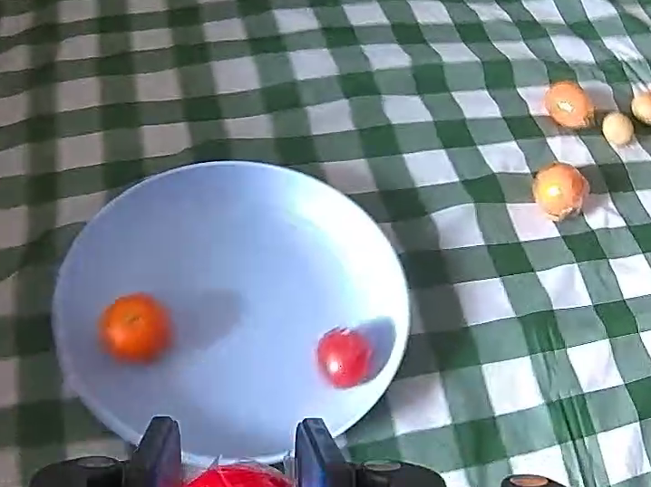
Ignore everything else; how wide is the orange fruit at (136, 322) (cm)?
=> 3.8
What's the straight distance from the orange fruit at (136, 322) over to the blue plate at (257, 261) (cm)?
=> 9.1
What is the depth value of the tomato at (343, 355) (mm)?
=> 355
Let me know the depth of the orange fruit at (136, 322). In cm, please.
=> 35.6
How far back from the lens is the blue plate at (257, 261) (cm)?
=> 41.0
